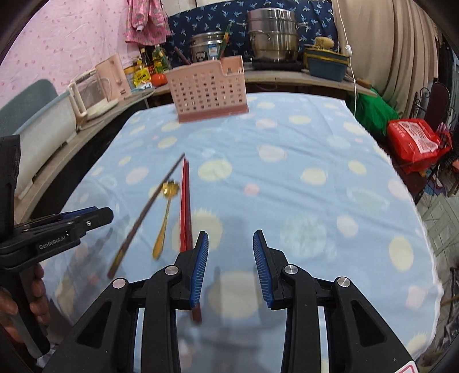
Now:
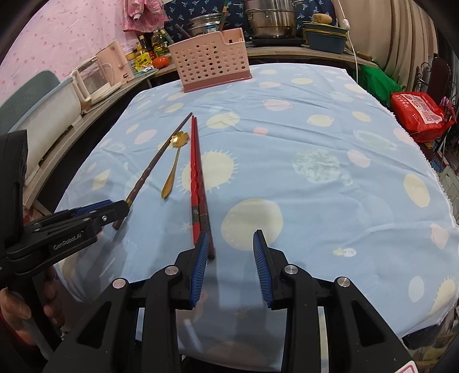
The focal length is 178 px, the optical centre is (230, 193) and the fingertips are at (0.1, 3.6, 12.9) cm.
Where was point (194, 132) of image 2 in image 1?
[185, 181]
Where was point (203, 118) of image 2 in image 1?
[196, 164]
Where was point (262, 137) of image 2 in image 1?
[253, 198]
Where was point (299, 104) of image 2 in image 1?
[294, 153]
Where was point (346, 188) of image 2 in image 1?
[329, 261]
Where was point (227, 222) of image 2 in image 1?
[213, 293]
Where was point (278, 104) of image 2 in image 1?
[273, 153]
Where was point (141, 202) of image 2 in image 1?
[133, 258]
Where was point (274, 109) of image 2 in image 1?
[268, 160]
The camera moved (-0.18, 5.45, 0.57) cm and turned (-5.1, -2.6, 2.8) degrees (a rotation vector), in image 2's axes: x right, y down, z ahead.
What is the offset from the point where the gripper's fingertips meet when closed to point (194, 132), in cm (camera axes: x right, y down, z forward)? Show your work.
Match in image 1: (185, 181)
Lens distortion: too large to triangulate
Depth ≈ 24.9 cm
Right of the camera ≈ -5.4 cm
Down from the camera ≈ -9.0 cm
From the fingertips = (right, down, depth) - fingertips = (-5.4, -9.0, 24.9) - (0.1, 3.6, 12.9) = (-5.5, -12.6, 12.0) cm
Is that point where the fingertips would close? no
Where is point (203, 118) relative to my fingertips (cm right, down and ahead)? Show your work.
Match in image 1: (196, 164)
Lens distortion: too large to triangulate
Depth ≈ 27.8 cm
Right of the camera ≈ -4.5 cm
Down from the camera ≈ -12.5 cm
From the fingertips = (right, down, depth) - fingertips = (-4.5, -12.5, 27.8) - (0.1, 3.6, 12.9) = (-4.6, -16.1, 14.9) cm
Is that point where the fingertips would close? no
